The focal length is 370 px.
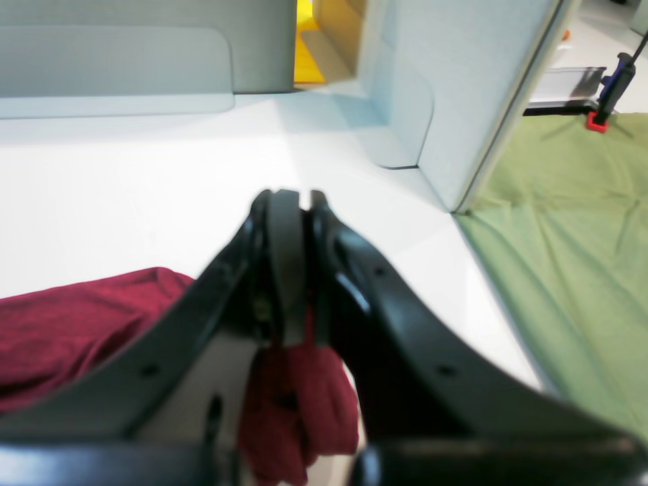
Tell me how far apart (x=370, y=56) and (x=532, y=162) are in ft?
0.968

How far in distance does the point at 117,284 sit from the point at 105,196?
0.137 m

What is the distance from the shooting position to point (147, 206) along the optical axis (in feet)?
1.341

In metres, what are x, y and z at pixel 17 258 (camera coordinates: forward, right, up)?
(0.338, -0.296, -0.015)

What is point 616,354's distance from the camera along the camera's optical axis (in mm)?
346

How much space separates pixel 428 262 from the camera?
40.2 centimetres

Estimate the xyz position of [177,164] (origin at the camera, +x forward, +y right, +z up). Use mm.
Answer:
(469, -191, 102)

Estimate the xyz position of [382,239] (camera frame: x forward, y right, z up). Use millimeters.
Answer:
(418, 64, 4)

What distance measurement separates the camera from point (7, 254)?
340mm

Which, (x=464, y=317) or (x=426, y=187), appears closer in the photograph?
(x=464, y=317)

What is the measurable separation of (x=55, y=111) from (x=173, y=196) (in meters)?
0.274

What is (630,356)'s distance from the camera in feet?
1.136

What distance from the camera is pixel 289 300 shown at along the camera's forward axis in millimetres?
98

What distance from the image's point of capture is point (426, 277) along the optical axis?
38.7 centimetres

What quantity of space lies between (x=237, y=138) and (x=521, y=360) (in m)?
0.435

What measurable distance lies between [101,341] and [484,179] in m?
0.407

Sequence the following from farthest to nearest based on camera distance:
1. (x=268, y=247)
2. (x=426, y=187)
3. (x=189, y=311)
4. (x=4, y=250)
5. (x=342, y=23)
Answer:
(x=342, y=23) > (x=426, y=187) > (x=4, y=250) > (x=268, y=247) > (x=189, y=311)

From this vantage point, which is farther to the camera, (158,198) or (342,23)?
(342,23)

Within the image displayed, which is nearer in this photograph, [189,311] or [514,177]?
[189,311]

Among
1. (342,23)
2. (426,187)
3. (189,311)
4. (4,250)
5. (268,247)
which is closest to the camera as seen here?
(189,311)

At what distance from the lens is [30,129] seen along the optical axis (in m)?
0.483

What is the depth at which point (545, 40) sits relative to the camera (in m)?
0.317

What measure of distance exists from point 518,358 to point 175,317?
1.127ft
